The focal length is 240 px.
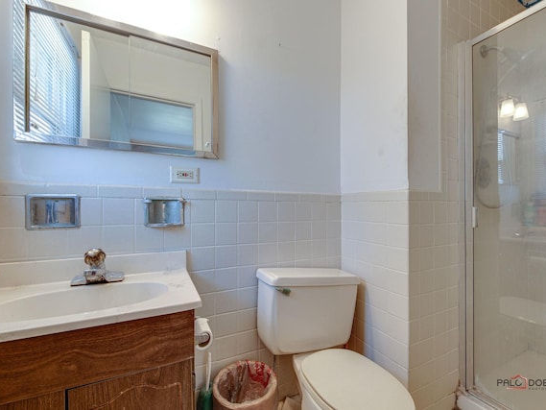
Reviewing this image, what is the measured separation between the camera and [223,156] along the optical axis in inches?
45.7

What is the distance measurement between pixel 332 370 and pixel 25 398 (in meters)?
0.91

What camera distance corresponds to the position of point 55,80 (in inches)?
36.9

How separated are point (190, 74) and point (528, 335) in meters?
2.05

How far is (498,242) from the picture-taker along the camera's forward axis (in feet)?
4.05

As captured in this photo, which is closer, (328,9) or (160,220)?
(160,220)

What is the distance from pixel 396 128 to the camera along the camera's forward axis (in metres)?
1.09

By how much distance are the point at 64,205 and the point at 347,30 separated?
1601mm

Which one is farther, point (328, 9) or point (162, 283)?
point (328, 9)

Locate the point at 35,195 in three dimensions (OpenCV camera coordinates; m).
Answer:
(-0.82, -0.03, 0.89)

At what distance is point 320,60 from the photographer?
1370 millimetres

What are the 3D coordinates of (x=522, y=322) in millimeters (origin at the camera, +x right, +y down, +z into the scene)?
(1257, 588, 1181)

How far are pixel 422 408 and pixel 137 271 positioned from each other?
140 centimetres

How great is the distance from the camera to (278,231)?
1.25 m

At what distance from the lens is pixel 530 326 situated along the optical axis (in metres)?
1.16

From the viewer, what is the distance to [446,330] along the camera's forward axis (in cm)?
118

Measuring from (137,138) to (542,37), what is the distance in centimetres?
189

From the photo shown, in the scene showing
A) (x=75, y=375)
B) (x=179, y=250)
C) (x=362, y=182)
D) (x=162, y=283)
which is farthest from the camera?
(x=362, y=182)

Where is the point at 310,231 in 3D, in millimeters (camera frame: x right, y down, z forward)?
(207, 145, 1324)

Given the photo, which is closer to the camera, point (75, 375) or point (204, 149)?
point (75, 375)

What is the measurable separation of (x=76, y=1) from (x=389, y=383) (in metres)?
1.86

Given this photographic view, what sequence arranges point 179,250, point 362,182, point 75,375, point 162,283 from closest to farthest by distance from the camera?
point 75,375
point 162,283
point 179,250
point 362,182

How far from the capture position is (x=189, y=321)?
2.31 feet
